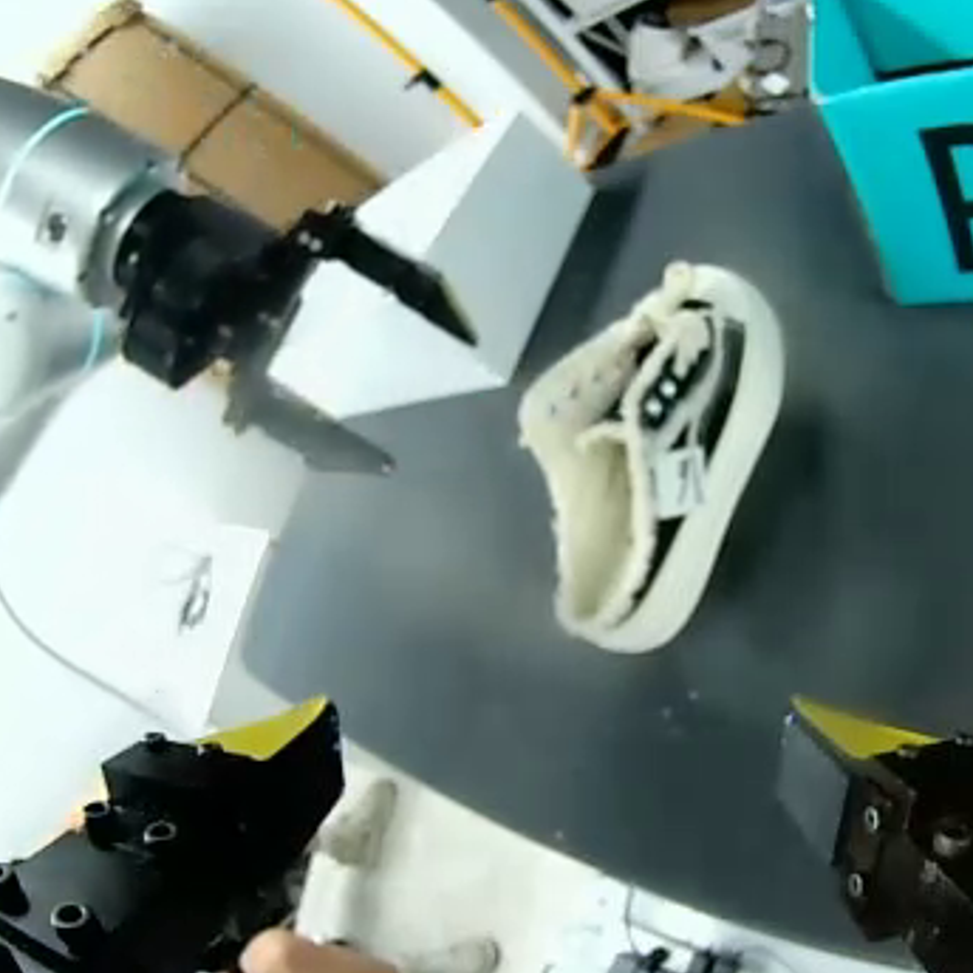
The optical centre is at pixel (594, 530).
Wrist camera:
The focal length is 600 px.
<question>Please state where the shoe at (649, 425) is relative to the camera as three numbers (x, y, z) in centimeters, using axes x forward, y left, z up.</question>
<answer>[30.4, -4.4, 4.0]</answer>
